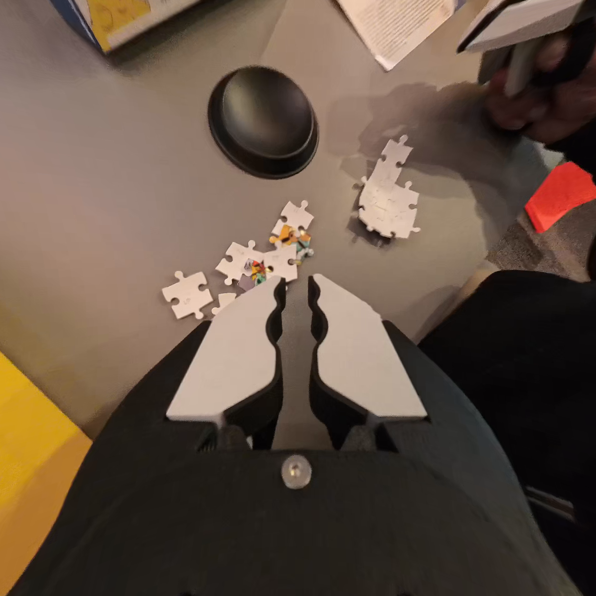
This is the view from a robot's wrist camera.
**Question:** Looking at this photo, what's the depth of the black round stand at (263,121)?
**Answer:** The distance from the camera to the black round stand at (263,121) comes out to 19.5 centimetres.

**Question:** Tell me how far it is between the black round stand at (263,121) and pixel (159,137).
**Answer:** The real-world distance between the black round stand at (263,121) and pixel (159,137) is approximately 7.8 centimetres.

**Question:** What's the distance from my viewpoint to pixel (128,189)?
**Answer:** Relative to the camera, pixel (128,189) sits at a depth of 17.9 centimetres.

